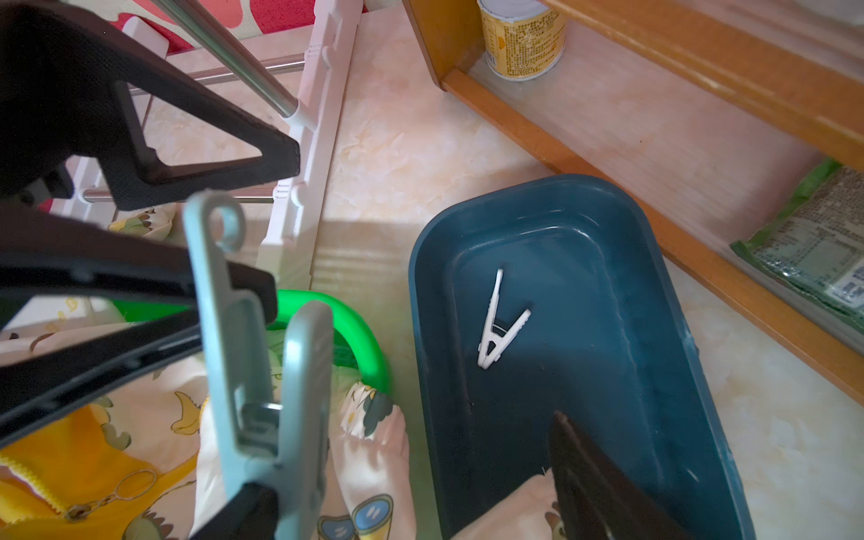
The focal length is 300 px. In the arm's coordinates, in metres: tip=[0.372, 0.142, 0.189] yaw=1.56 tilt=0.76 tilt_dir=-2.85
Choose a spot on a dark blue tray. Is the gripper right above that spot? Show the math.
Dark blue tray: pixel (601, 358)
Going straight down, the gripper lands at: (491, 378)
Error right in the picture ≈ 0.086 m
Error up in the picture ≈ 0.016 m
Picture right, in the arm's axes = (cos(yaw), sin(yaw)) = (cos(1.56), sin(1.56)) = (0.011, 1.000)
Picture up, in the arm's axes = (-sin(yaw), cos(yaw)) = (-1.000, 0.011)
Move = error right * picture right + error up * picture up = 0.086 * (0.011, 1.000) + 0.016 * (-1.000, 0.011) = (-0.015, 0.086) m
Target = tip + move = (0.372, 0.142) + (-0.015, 0.086) = (0.357, 0.228) m
Length of the move = sqrt((-0.015)^2 + 0.086^2) = 0.087 m
Lined up (within 0.02 m)? 0.087 >= 0.02, so no
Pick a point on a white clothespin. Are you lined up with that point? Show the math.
White clothespin: pixel (487, 357)
Going straight down, the gripper lands at: (491, 378)
Error right in the picture ≈ -0.002 m
Error up in the picture ≈ 0.016 m
Picture right, in the arm's axes = (cos(yaw), sin(yaw)) = (cos(1.56), sin(1.56)) = (0.011, 1.000)
Picture up, in the arm's axes = (-sin(yaw), cos(yaw)) = (-1.000, 0.011)
Move = error right * picture right + error up * picture up = -0.002 * (0.011, 1.000) + 0.016 * (-1.000, 0.011) = (-0.016, -0.002) m
Target = tip + move = (0.372, 0.142) + (-0.016, -0.002) = (0.356, 0.140) m
Length of the move = sqrt((-0.016)^2 + (-0.002)^2) = 0.016 m
Lined up (within 0.02 m)? 0.016 < 0.02, so yes
